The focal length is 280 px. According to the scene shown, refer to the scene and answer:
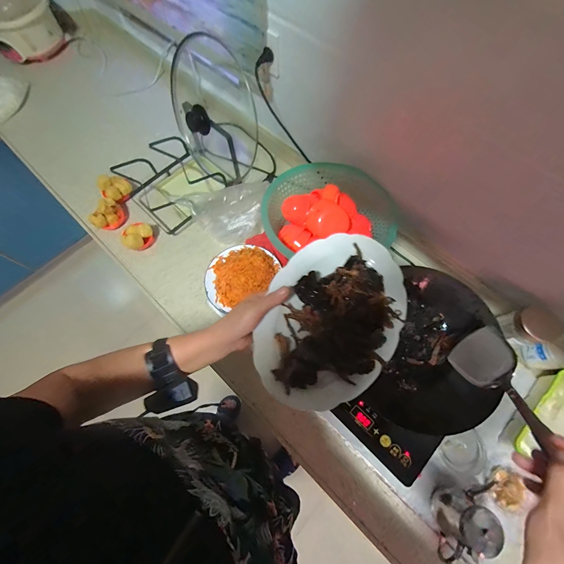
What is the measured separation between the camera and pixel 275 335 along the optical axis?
17.15 inches

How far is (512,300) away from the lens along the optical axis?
651 mm

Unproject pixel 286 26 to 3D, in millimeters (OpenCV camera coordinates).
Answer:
(10, -562, 622)

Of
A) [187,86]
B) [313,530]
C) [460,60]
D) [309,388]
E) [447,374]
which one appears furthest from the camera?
[313,530]

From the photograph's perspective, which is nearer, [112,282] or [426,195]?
[426,195]

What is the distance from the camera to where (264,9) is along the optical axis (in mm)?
591

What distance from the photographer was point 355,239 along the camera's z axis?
486 millimetres

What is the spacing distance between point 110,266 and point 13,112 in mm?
919

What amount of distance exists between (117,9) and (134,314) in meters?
1.737

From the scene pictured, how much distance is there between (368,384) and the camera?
409mm

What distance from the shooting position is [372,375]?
1.347 feet

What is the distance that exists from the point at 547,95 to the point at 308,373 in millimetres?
791

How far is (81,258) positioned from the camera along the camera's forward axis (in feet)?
5.445

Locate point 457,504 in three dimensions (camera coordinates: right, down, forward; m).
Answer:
(0.309, 0.391, 0.499)

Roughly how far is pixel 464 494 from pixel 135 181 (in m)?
1.068

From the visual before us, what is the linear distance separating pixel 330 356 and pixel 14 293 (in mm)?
1969

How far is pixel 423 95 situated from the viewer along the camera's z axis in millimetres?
712

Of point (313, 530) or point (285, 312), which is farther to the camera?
point (313, 530)

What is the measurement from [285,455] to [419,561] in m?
0.821

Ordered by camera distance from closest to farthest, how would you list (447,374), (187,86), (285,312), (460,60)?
(285,312) → (447,374) → (460,60) → (187,86)

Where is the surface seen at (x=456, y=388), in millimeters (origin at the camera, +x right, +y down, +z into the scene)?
(330, 200, 535)

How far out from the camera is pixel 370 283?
43.5 cm

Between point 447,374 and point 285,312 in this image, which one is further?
point 447,374
